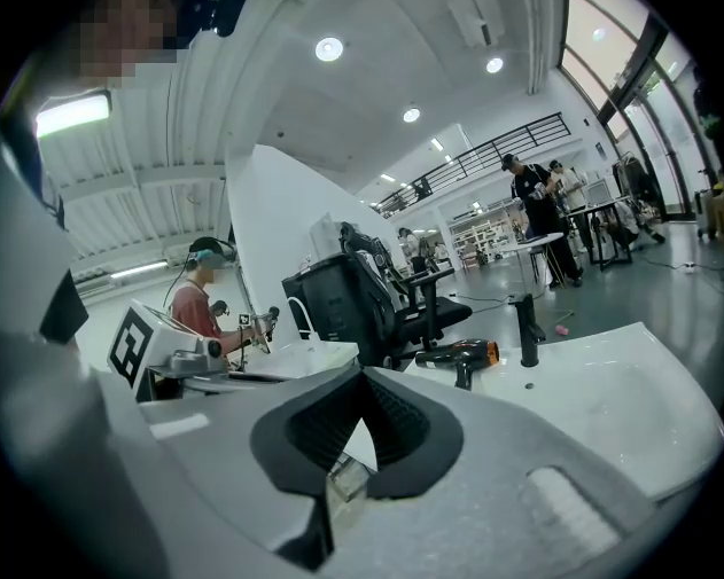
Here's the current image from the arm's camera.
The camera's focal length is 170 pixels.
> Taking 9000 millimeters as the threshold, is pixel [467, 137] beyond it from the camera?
no
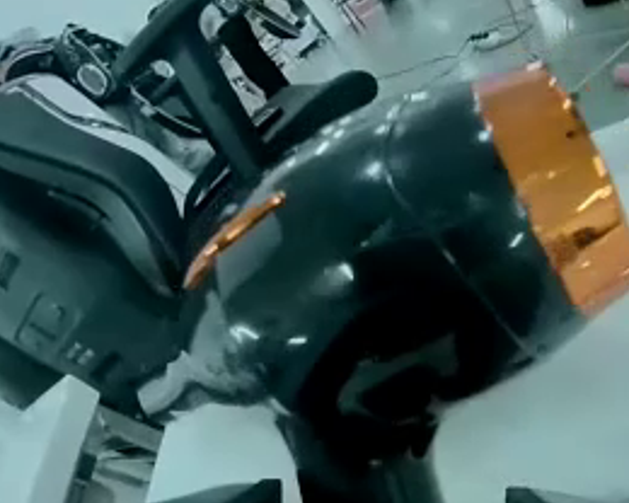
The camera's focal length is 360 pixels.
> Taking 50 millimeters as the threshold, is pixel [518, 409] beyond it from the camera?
yes
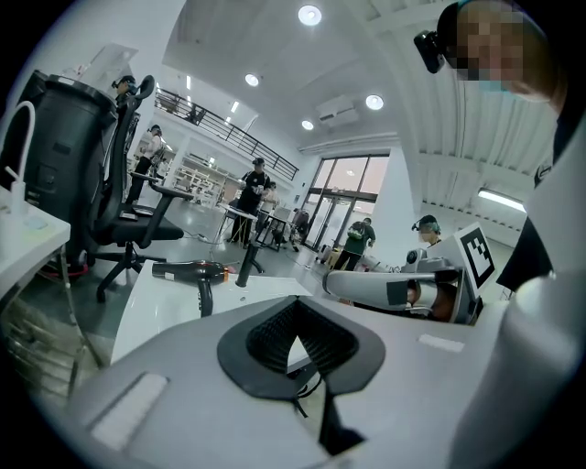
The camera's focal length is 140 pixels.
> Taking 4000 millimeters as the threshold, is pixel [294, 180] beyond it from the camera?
yes
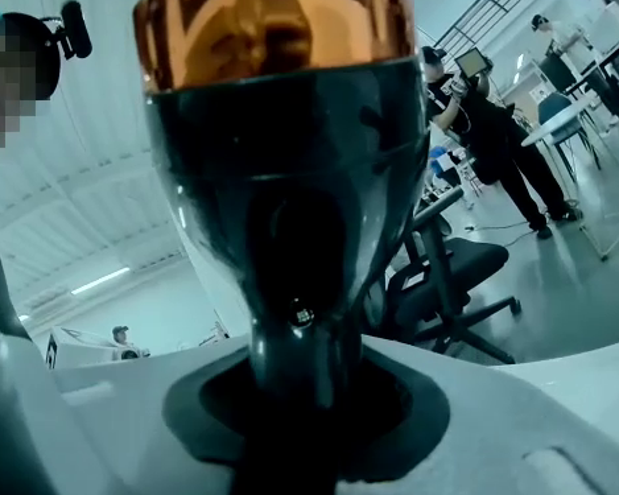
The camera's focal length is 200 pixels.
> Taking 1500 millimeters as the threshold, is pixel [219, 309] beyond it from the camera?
no
